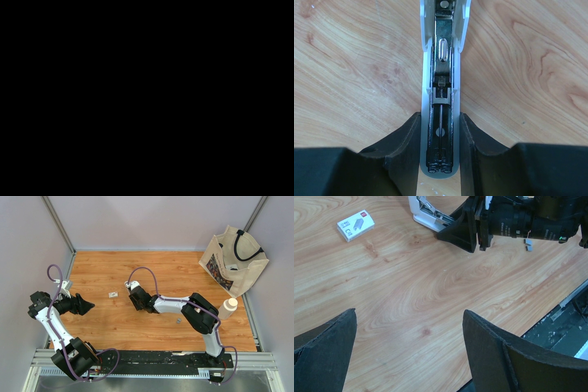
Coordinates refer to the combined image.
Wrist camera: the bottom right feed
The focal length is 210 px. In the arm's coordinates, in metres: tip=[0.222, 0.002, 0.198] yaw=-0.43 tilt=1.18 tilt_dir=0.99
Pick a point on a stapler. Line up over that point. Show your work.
Stapler: at (423, 209)
Spot straight below the gripper: (365, 331)
Gap right in the image ≈ 0.085 m
Gap up in the image ≈ 0.222 m
Image right, in the arm's axes = (cos(yaw), sin(yaw)) = (cos(-0.43), sin(-0.43)) = (0.909, -0.417)
Image up, in the arm's axes = (-sin(yaw), cos(yaw)) = (0.417, 0.909)
Move = gap right × image right + gap up × image up = 0.085 × (0.909, -0.417) + 0.222 × (0.417, 0.909) = (0.170, 0.166) m
New position = tip + move = (0.222, 0.002) + (0.170, 0.166) = (0.392, 0.168) m
Distance to move = √(0.170² + 0.166²) = 0.238 m
Lined up before the move (within 0.02 m)? 0.238 ≥ 0.02, so no
